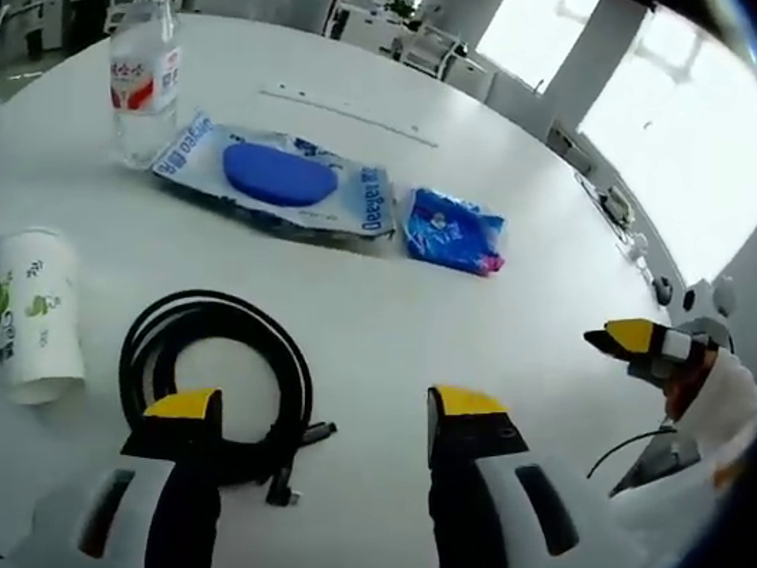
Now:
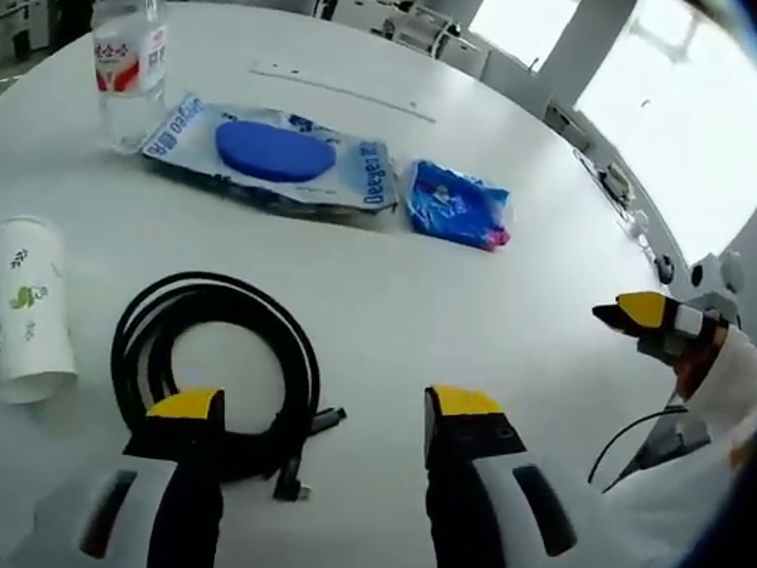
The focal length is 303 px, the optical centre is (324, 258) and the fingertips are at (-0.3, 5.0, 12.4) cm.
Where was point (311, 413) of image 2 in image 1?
[303, 426]
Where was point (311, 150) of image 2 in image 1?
[314, 175]
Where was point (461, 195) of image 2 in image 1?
[457, 221]
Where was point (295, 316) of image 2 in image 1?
[292, 336]
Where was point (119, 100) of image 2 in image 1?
[132, 117]
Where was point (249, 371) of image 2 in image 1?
[247, 384]
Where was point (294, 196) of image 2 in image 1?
[296, 221]
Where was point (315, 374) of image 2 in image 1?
[309, 389]
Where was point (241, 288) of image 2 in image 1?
[242, 307]
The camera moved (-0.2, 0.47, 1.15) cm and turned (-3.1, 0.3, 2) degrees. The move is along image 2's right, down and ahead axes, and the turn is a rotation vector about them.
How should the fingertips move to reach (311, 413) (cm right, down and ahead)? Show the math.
Same point in image 1: (303, 426)
Lens distortion: too large to triangulate
Depth by eye ≈ 14.0 cm
Right of the camera ≈ -0.7 cm
Down from the camera ≈ 7.9 cm
Offset = (right, down, depth) - fingertips = (-0.7, 7.9, 14.0) - (-0.3, 5.0, 12.4) = (-0.4, 2.9, 1.6) cm
Between the fingers? no
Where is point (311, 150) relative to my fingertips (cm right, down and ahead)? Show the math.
Same point in image 1: (314, 175)
Lens distortion: small
With the camera's turn undone = (314, 175) rotated by (3.1, -0.3, -2) degrees = (309, 158)
Parallax in y = 158 - 150 = 8 px, too small to triangulate
Depth by eye ≈ 25.7 cm
Right of the camera ≈ -1.2 cm
Down from the camera ≈ -9.5 cm
Offset = (right, down, depth) - fingertips = (-1.2, -9.5, 25.7) - (-0.3, 5.0, 12.4) = (-0.9, -14.5, 13.3) cm
Between the fingers? no
